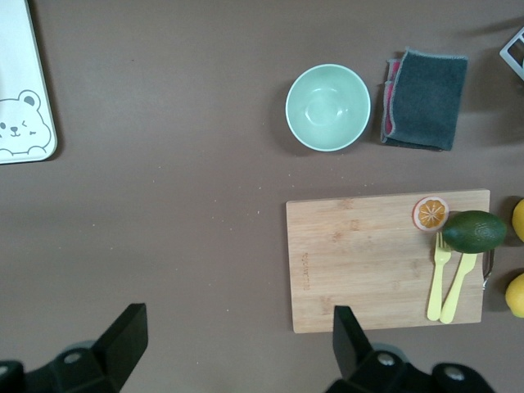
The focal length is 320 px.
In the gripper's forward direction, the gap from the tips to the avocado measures 29.0 centimeters.
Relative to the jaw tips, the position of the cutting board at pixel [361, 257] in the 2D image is higher.
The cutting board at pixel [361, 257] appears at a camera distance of 52.8 centimeters.
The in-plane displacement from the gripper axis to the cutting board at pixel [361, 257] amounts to 17.7 centimeters to the right and 8.2 centimeters down.
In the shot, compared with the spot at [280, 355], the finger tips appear higher.
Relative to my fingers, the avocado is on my right.
